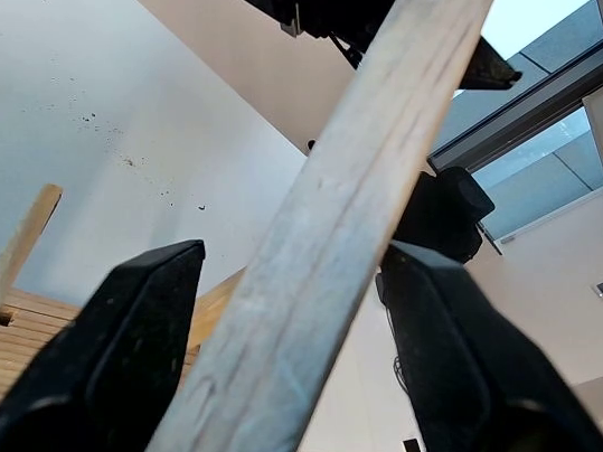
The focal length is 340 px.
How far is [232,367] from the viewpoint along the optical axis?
0.067 meters

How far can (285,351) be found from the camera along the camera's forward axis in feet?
0.223

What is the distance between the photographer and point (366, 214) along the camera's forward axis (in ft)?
0.254

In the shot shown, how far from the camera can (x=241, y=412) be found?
0.214 ft

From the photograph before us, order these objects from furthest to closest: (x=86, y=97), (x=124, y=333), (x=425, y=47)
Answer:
(x=86, y=97)
(x=425, y=47)
(x=124, y=333)

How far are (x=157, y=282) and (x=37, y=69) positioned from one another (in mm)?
503

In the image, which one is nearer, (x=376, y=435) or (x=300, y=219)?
(x=300, y=219)

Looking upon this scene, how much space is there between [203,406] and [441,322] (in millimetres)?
48

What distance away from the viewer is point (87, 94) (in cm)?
46.7

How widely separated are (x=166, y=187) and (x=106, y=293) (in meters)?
0.452

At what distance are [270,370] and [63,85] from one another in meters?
0.526

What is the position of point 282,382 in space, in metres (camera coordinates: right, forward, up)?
(-0.004, 0.066, -0.031)

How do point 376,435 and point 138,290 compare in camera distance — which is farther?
point 376,435

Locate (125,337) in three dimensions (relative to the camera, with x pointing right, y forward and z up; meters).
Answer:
(-0.032, 0.062, -0.020)

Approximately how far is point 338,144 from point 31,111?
45.0 centimetres

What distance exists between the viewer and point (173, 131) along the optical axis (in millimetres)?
571

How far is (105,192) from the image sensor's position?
0.404 metres

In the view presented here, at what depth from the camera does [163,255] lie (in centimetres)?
8.3

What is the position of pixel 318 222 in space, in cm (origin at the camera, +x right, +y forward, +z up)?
(0.4, 7.6, 0.1)

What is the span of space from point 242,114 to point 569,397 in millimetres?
835

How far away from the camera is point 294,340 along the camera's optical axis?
0.069 meters

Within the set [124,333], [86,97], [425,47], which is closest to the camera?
[124,333]

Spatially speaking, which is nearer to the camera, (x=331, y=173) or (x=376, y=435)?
(x=331, y=173)
